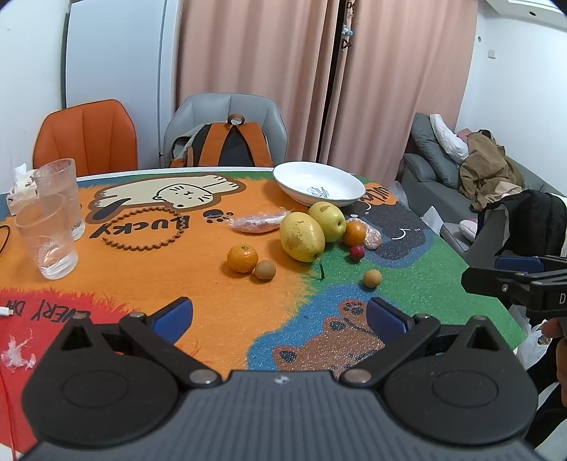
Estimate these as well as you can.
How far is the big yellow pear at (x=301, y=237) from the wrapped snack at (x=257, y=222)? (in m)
0.092 metres

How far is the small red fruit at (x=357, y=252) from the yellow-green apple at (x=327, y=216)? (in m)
0.070 metres

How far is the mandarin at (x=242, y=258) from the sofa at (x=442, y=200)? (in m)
1.827 metres

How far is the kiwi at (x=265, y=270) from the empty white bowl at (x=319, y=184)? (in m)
0.338 metres

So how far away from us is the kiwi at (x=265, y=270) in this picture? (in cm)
33.0 centimetres

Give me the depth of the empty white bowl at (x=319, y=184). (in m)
0.604 metres

